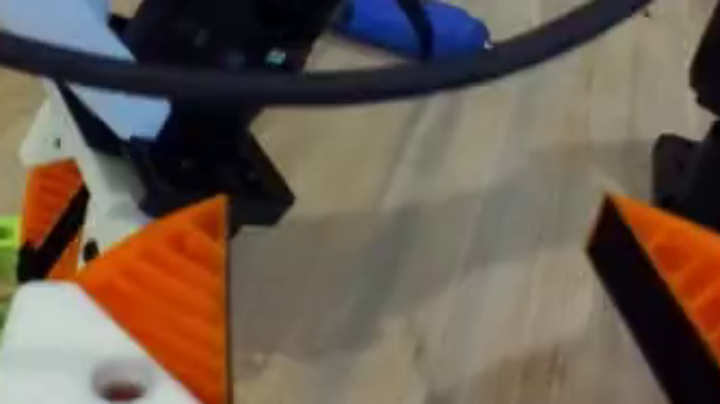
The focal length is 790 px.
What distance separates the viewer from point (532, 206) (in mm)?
509

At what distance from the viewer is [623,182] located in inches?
21.67

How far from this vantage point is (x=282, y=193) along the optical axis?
0.909 ft

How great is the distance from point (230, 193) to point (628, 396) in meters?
0.24

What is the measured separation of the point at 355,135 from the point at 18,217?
9.27 inches

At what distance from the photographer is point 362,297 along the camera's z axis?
1.352 feet

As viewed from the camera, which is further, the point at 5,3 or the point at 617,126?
the point at 617,126

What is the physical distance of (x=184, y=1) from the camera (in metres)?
0.24

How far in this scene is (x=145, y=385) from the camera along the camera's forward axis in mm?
130

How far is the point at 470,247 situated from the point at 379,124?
5.00 inches

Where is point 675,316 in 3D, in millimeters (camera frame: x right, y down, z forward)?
(65, 24, 178)

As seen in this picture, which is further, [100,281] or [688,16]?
[688,16]

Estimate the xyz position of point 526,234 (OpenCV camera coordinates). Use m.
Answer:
(0.095, 0.019, 0.483)

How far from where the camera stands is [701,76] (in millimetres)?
449

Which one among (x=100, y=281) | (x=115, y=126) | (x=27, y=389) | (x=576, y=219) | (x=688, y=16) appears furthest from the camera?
(x=688, y=16)

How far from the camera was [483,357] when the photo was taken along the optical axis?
1.307 feet

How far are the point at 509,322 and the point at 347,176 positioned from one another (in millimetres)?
135

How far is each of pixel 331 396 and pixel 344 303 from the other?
0.06 m

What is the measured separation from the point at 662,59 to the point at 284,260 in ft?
1.47

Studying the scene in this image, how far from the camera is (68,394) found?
0.12 meters

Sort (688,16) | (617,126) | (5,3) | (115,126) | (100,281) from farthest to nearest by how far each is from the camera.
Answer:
(688,16) > (617,126) > (115,126) > (5,3) > (100,281)

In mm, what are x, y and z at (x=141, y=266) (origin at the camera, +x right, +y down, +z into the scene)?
(-44, 13, 156)
